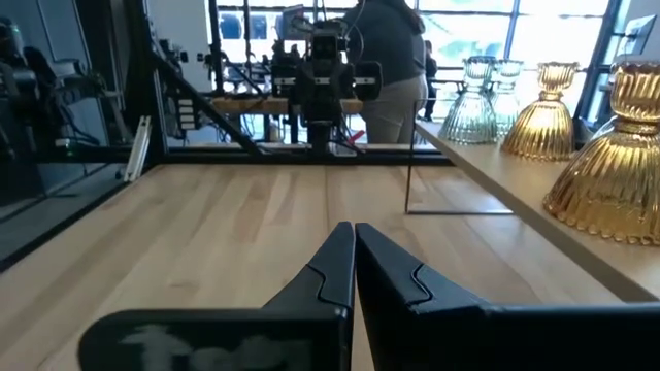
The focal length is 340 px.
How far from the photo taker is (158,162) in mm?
751

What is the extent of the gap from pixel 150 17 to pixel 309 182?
1.508 feet

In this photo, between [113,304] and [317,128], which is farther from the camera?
[317,128]

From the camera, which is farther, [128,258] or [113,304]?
[128,258]

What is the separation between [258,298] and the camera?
0.35 meters

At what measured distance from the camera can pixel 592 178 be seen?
0.19m

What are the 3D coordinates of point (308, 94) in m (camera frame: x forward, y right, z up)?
(0.569, -0.032, 0.152)

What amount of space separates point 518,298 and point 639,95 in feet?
0.81

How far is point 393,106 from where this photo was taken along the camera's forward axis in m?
1.61

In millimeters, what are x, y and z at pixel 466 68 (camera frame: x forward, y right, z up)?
(383, 160, 132)

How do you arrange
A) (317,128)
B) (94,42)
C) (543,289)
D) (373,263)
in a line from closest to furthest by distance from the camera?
(373,263) < (543,289) < (317,128) < (94,42)

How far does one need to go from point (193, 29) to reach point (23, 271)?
117.11 inches

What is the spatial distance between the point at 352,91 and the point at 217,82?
6.273 ft

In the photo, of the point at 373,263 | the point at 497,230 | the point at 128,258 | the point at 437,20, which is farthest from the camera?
the point at 437,20

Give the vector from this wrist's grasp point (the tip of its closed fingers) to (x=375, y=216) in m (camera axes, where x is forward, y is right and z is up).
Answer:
(0.415, 0.065, -0.034)

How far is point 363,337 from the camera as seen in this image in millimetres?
300

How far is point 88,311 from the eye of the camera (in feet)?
1.06

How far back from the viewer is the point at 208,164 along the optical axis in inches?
30.04

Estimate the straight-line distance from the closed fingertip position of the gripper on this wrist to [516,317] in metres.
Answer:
0.07

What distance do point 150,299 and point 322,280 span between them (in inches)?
13.54

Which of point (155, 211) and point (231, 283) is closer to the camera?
point (231, 283)

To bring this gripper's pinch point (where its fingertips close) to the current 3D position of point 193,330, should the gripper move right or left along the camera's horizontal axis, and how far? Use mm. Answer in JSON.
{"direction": "left", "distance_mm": 24}

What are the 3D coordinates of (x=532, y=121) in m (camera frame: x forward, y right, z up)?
(0.334, 0.207, 0.063)

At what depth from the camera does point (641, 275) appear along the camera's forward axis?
154 millimetres

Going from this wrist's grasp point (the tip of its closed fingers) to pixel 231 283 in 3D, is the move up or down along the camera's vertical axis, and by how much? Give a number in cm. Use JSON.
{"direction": "down", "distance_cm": 9.3}

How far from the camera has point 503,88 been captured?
42.4cm

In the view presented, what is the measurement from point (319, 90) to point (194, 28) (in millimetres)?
2805
